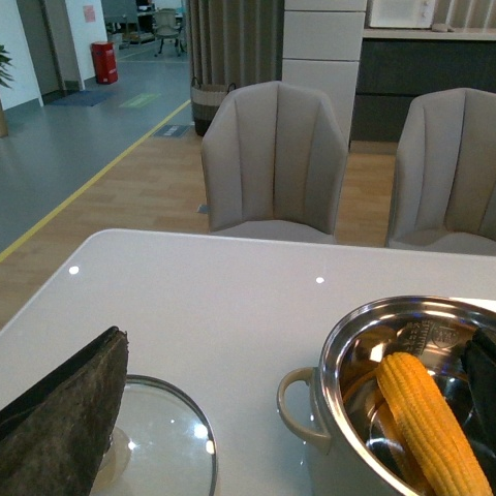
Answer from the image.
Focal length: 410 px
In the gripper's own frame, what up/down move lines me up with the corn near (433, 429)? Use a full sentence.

The up/down offset of the corn near (433, 429) from the tool axis, in the end effector's frame, is 9.4 inches down.

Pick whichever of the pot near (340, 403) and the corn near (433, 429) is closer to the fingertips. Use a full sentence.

Of the pot near (340, 403) and the corn near (433, 429), the fingers are closer to the pot.

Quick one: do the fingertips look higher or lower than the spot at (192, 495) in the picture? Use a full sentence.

The fingertips are higher in the picture.

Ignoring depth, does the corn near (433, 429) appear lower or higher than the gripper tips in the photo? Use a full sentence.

The corn near (433, 429) is lower in the photo.

